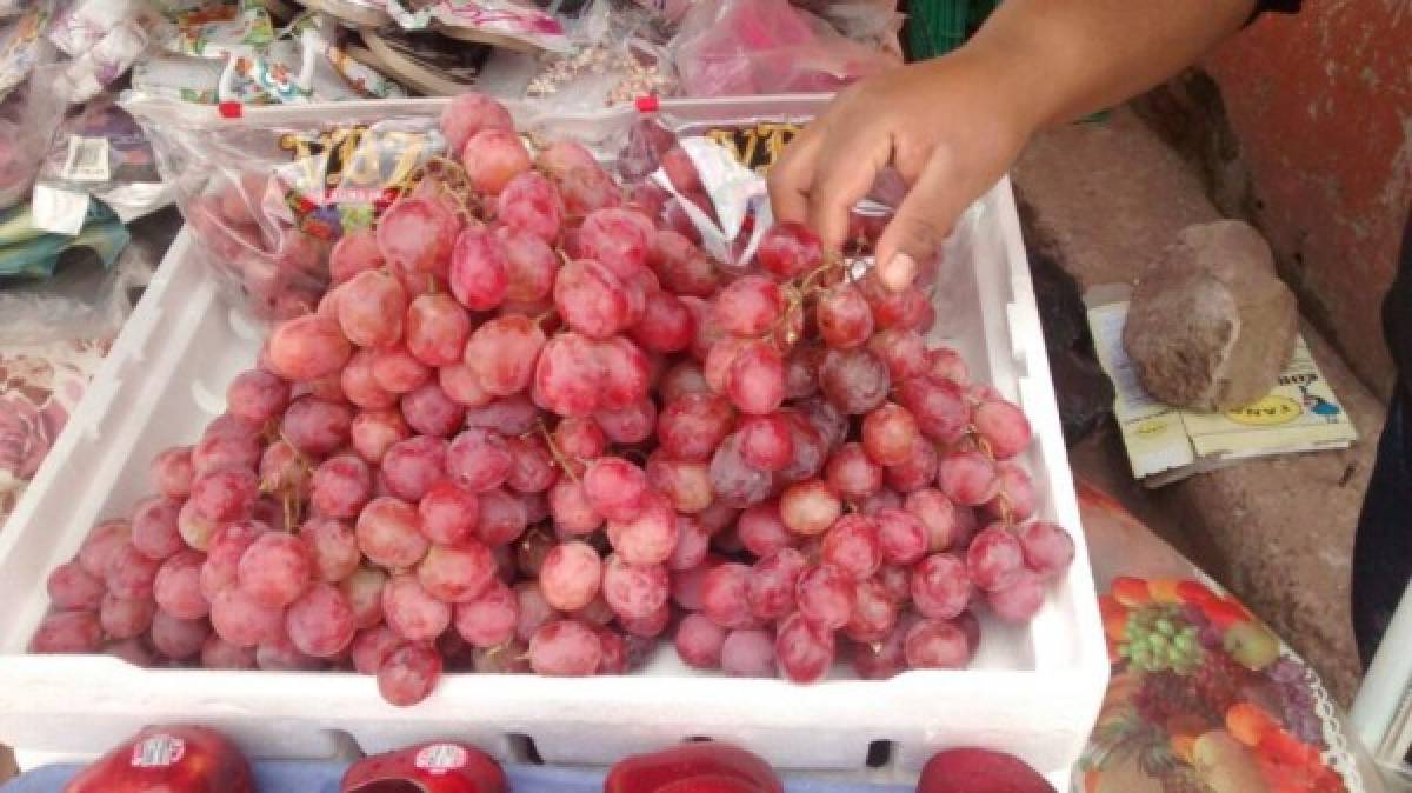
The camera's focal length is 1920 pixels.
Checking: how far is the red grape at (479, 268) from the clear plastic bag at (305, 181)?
~7.9 inches.
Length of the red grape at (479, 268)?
~1.0 inches.
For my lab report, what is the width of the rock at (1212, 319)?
~3.5 inches.
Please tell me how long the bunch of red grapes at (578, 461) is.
~12.1 inches.
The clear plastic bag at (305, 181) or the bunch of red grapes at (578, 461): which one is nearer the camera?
The bunch of red grapes.
